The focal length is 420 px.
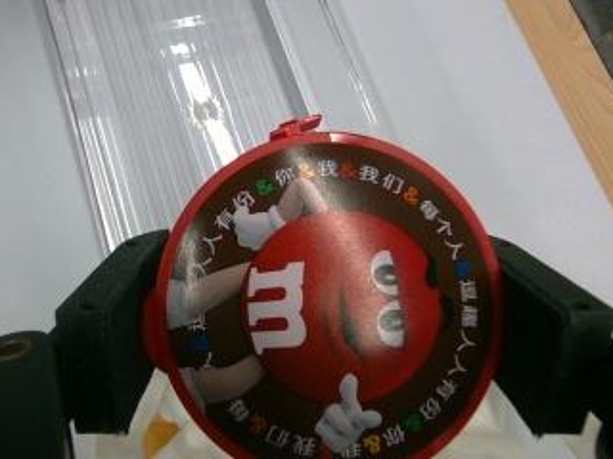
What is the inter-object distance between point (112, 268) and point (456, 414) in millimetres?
69

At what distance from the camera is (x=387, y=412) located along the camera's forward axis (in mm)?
77

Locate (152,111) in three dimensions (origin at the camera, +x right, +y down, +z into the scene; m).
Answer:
(-0.109, -0.083, 0.286)

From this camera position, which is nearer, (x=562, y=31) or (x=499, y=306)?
(x=499, y=306)

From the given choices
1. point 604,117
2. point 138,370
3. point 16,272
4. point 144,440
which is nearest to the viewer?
point 138,370

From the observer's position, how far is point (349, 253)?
7.7cm

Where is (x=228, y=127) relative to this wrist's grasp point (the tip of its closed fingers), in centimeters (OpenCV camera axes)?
(-5.7, -8.0, 18.3)

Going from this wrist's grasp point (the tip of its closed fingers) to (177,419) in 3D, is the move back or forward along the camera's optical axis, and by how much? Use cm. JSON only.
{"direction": "forward", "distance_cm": 11.0}

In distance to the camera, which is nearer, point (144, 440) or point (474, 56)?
point (144, 440)

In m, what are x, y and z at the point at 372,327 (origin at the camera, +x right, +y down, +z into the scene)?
(0.012, 0.018, 0.077)

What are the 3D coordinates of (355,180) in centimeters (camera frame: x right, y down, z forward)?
(0.9, -0.9, 7.8)

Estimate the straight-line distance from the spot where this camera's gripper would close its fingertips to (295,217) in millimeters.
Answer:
37

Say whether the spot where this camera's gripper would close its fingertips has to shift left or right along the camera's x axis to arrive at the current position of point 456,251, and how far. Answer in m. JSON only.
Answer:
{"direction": "right", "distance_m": 0.027}

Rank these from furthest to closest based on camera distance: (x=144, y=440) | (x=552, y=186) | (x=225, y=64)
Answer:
(x=552, y=186), (x=225, y=64), (x=144, y=440)

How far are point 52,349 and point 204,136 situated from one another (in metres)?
0.25

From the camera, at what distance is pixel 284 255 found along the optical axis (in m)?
0.08

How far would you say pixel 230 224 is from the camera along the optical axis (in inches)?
2.96

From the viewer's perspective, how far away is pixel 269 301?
0.07 meters

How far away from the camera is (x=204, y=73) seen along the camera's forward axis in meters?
0.30

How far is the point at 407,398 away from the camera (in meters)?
0.08

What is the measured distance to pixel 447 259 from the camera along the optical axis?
0.260ft

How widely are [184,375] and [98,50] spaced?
0.29 meters

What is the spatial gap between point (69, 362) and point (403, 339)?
0.06 m

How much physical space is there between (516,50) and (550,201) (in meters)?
0.14

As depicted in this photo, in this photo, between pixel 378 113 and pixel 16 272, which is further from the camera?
pixel 378 113

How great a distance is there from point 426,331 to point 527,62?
0.38 metres

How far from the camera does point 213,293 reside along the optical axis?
0.07 m
